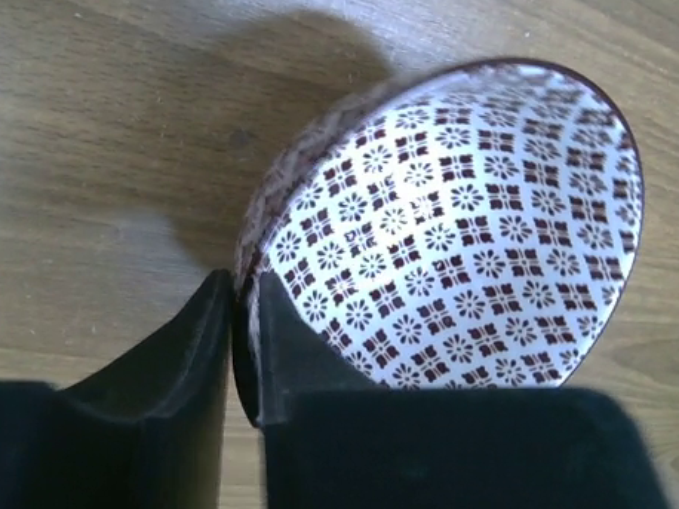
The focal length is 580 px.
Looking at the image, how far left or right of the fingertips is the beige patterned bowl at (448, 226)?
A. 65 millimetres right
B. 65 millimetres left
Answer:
A
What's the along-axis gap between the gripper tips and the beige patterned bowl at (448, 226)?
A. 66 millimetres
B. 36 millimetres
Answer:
B
